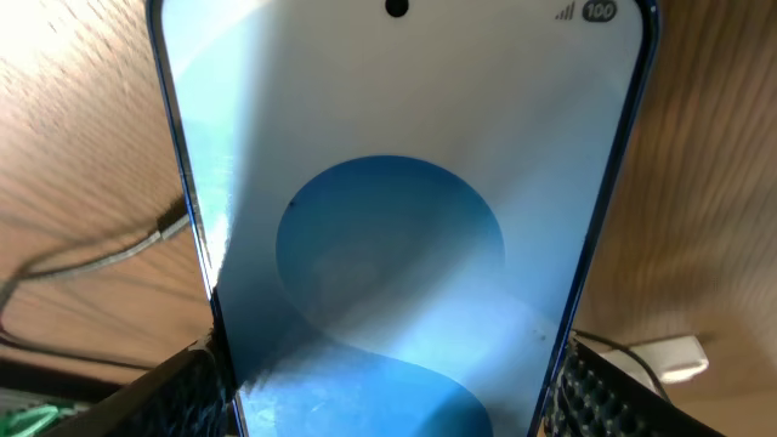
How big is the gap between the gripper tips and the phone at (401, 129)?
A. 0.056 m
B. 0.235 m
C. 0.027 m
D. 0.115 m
A.
